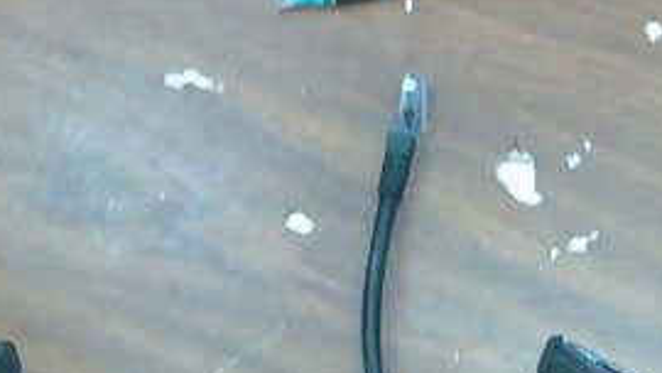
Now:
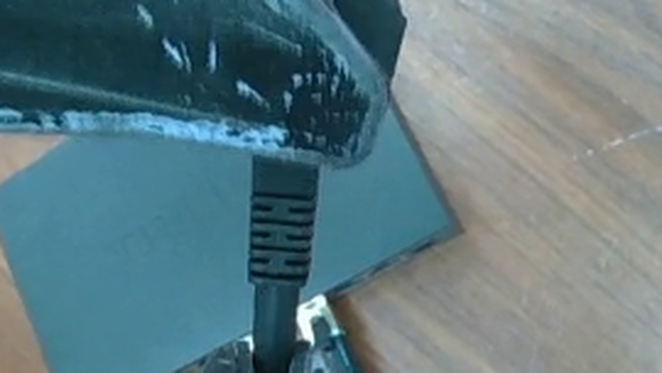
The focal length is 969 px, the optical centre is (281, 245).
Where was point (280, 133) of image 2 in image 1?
moved
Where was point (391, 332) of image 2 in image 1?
out of view
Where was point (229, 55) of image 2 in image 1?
moved
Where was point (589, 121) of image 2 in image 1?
[190, 361]
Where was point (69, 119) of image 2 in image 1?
moved
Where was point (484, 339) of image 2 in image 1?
out of view
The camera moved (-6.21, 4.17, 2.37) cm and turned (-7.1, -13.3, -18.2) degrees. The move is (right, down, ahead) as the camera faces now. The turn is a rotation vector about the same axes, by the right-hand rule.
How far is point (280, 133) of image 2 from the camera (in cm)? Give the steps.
In image 1: it moved, so can't triangulate
Depth by eye ≈ 12.0 cm
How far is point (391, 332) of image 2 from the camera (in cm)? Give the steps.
In image 1: out of view, so can't triangulate
Depth by eye ≈ 34.4 cm
